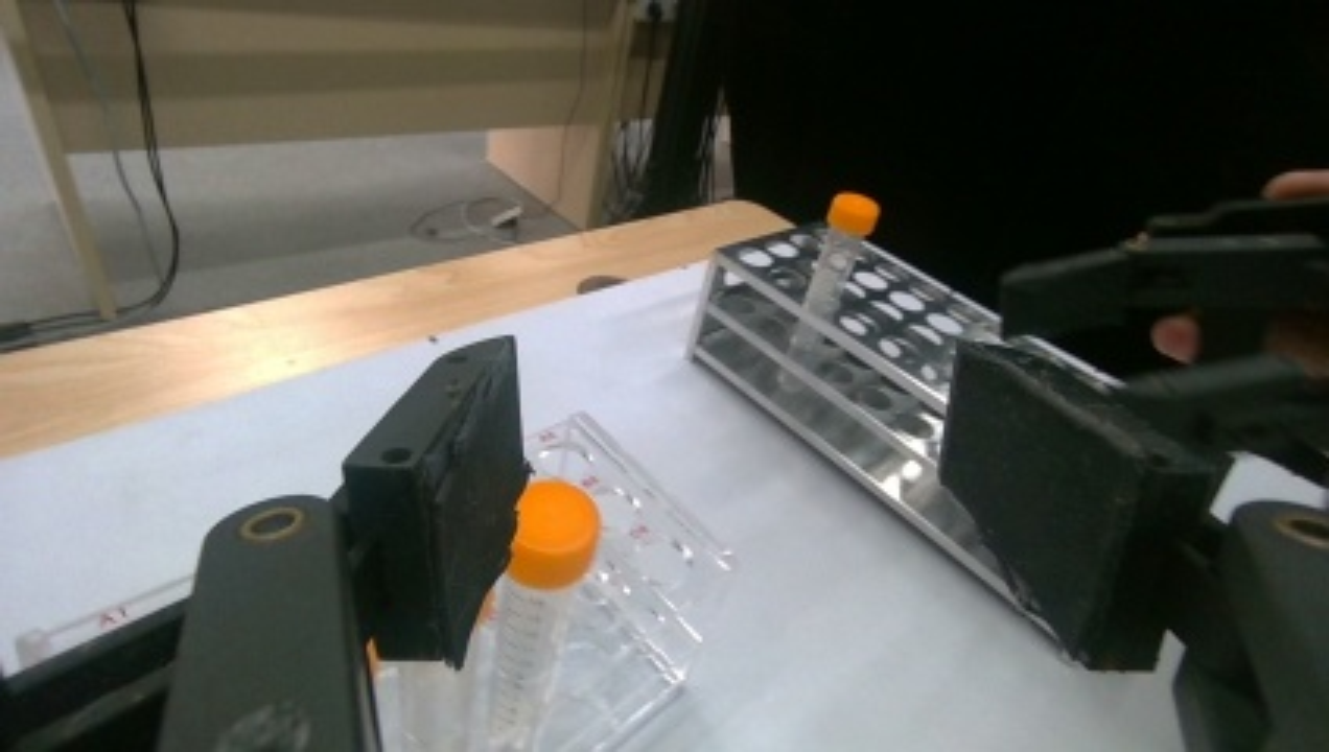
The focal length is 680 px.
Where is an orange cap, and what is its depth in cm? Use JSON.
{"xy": [556, 540], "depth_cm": 13.7}
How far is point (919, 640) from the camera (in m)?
0.28
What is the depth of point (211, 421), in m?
0.30
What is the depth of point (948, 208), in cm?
116.8
